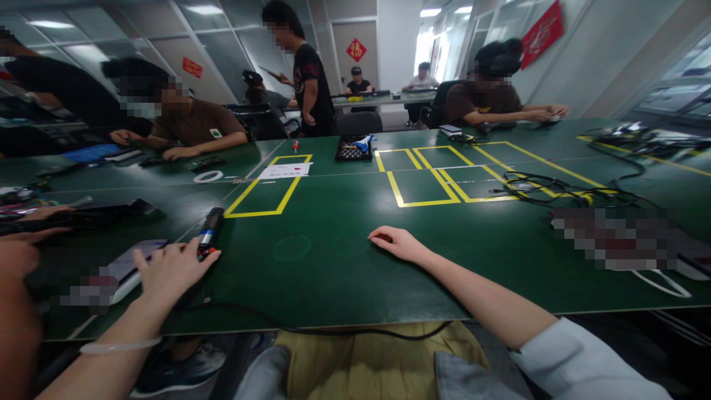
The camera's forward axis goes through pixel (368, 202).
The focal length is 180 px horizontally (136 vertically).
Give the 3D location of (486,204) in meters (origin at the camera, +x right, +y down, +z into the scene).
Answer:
(0.353, 0.008, 0.528)

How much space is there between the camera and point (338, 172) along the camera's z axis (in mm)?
761

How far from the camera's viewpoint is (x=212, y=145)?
3.561 ft

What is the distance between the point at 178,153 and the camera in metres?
1.014

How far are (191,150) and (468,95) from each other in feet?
6.014

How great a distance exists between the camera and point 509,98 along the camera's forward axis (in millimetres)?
1229

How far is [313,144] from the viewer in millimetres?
1128

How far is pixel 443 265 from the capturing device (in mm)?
303

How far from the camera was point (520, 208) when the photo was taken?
510 mm

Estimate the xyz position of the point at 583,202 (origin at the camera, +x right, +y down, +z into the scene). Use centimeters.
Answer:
(60.1, 0.1, 49.3)

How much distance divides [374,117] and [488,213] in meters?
1.601

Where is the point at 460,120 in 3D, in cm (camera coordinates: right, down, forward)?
(66.0, -78.6, 127.7)

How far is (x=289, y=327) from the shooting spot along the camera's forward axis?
29.0cm

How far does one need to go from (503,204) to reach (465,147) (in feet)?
1.904

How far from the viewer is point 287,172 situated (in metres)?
0.795

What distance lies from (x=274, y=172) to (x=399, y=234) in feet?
2.339
